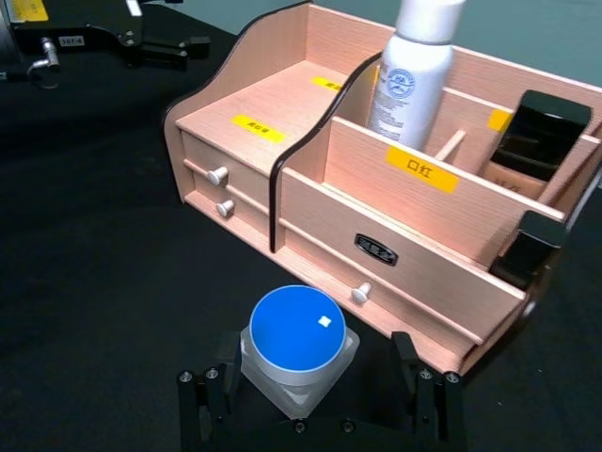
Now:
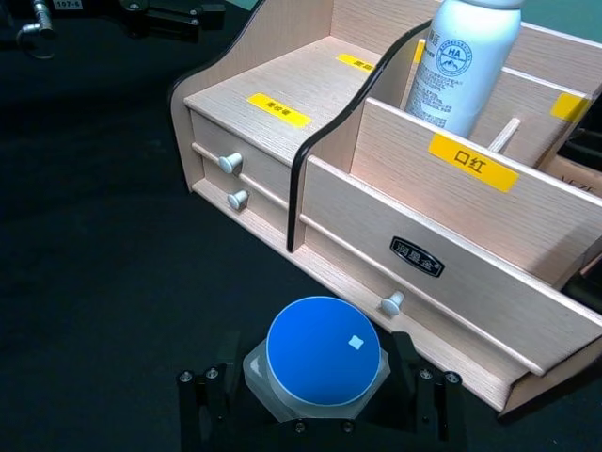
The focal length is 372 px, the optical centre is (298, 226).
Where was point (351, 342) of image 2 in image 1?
[320, 321]
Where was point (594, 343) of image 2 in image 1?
[514, 312]
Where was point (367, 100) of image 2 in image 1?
[333, 119]
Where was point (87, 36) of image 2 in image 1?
[82, 62]
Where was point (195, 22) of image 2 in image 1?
[183, 53]
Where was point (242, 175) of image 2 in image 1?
[228, 186]
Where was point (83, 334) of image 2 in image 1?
[91, 329]
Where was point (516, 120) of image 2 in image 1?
[461, 132]
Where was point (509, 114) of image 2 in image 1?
[455, 127]
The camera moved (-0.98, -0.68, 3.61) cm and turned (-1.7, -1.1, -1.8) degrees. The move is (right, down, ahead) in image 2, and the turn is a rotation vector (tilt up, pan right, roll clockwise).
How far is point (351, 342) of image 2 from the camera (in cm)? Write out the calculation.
Same point in image 1: (320, 321)
Lens distortion: small
Corrected for the turn = (320, 321) rotated by (1.7, 1.1, 1.8) degrees = (324, 310)
Parallax in y = 310 - 342 = -32 px
Pixels from centre = 310 - 226 = 84 px
Depth = (focal length * move down - pixels from centre * move ahead) / parallax = (372 * (-0.68) - 84 * 3.61) / (-32) = (-252.96 - 303.24) / (-32) = -556.2 / (-32) = 17.4 cm
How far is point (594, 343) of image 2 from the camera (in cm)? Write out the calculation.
Same point in image 1: (514, 312)
Lens distortion: small
Corrected for the turn = (514, 312) rotated by (1.7, 1.1, 1.8) degrees = (520, 308)
Parallax in x = 520 - 594 = -74 px
Pixels from centre = 520 - 298 = 222 px
Depth = (focal length * move right - pixels from centre * move ahead) / parallax = (372 * (-0.98) - 222 * 3.61) / (-74) = (-364.56 - 801.42) / (-74) = -1165.98 / (-74) = 15.8 cm
